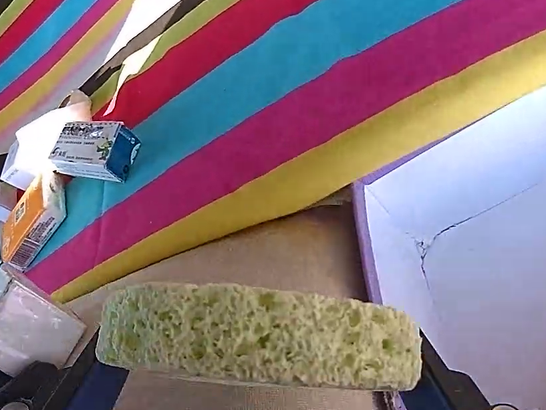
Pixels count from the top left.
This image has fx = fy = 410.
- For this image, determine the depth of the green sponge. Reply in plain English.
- Its depth is about 0.082 metres.
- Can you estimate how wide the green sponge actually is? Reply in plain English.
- Probably around 0.019 metres.
